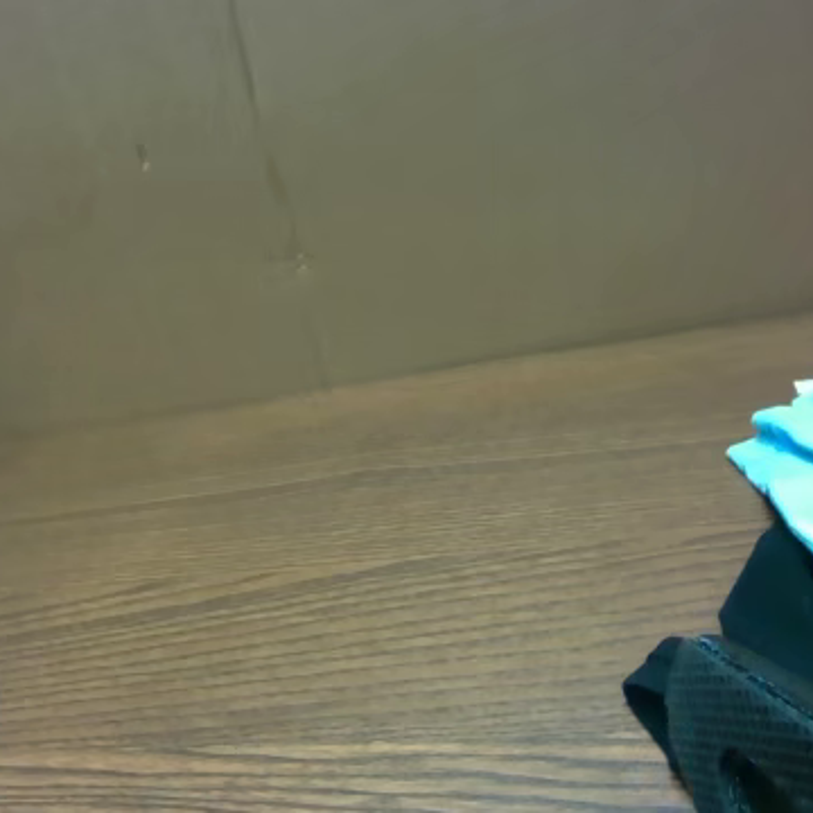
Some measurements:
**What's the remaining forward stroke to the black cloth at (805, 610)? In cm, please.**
Roughly 16.0 cm ahead of the tips.

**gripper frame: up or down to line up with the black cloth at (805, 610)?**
You'd move down.

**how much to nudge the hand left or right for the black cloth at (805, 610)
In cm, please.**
Something like 19.1 cm right.

